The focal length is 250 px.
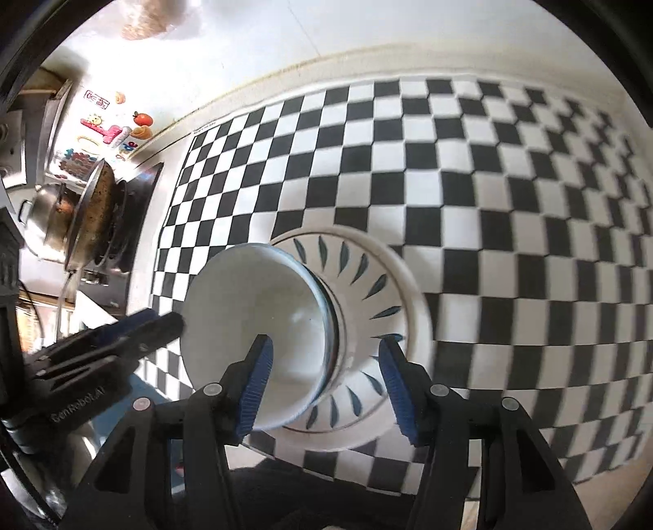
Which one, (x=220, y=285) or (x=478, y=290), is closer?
(x=220, y=285)

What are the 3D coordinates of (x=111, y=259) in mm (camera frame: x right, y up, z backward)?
(-535, 43, -466)

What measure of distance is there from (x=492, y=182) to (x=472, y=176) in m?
0.024

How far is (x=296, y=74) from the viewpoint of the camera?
1.014ft

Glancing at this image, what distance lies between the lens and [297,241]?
236mm

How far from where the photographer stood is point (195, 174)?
403 millimetres

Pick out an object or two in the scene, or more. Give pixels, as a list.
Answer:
- metal pot (52, 215)
- dirty pan (95, 212)

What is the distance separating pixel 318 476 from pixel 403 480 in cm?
9.6

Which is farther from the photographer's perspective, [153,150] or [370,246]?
[153,150]

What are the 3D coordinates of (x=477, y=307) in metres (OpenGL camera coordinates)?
(0.140, -0.028, -0.198)

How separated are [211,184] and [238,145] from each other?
79 mm

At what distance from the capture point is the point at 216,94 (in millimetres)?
364

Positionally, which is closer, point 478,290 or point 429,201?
point 478,290

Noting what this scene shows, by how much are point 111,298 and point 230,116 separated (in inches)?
21.09

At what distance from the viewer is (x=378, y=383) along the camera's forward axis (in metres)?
0.187

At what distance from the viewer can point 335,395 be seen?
0.205m

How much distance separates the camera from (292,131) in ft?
1.063

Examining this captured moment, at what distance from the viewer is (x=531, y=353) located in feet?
0.549
